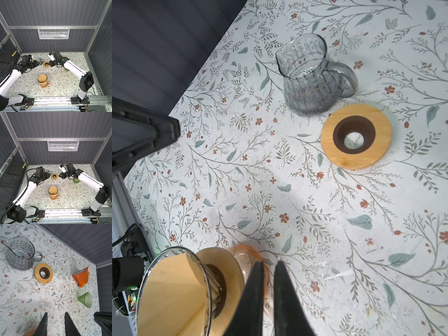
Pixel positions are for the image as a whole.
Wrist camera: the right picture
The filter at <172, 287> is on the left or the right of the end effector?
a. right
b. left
b.

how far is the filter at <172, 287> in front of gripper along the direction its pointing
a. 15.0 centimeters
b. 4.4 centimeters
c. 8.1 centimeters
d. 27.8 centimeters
c.

